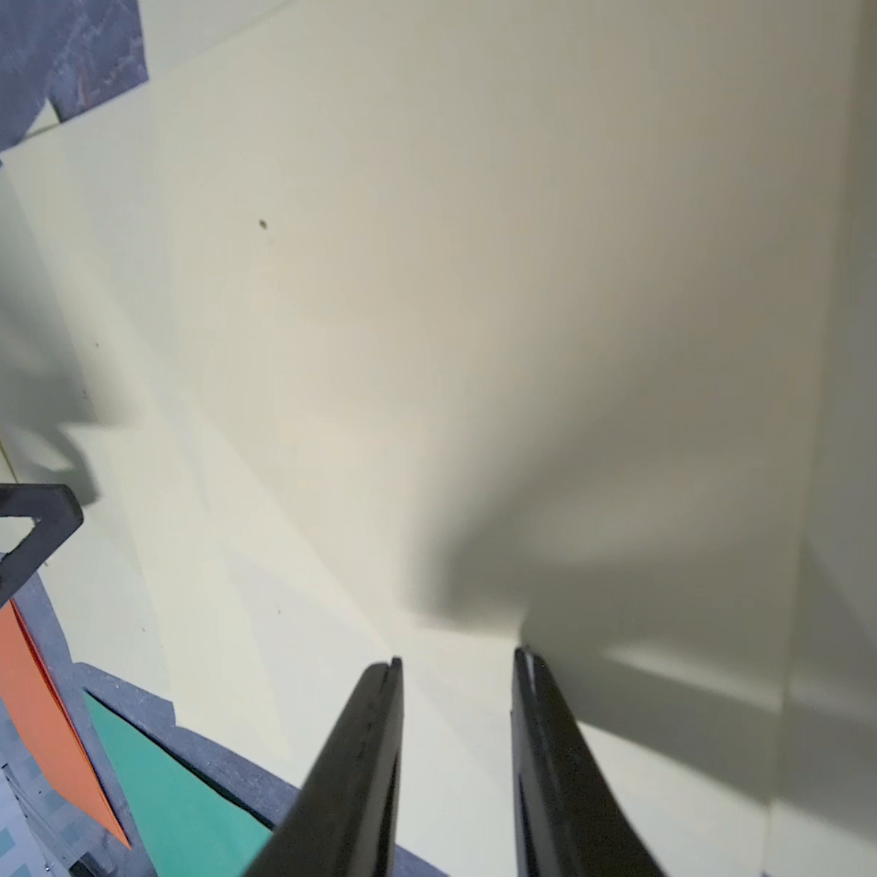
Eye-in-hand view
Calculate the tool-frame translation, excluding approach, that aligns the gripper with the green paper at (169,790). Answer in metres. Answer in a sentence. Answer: The sideways and vertical offset from the gripper's axis to the green paper at (169,790) is 0.145 metres to the left and 0.182 metres down.
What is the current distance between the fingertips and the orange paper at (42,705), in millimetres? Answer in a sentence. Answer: The gap from the gripper tips to the orange paper at (42,705) is around 419 millimetres.
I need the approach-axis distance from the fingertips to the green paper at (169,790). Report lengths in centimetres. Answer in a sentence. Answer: Depth-wise, along the approach, the green paper at (169,790) lies in front of the fingers by 8.4 centimetres.
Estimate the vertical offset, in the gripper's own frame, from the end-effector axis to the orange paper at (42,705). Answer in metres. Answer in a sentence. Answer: In the gripper's own frame, the vertical correction needed to align with the orange paper at (42,705) is 0.241 metres down.
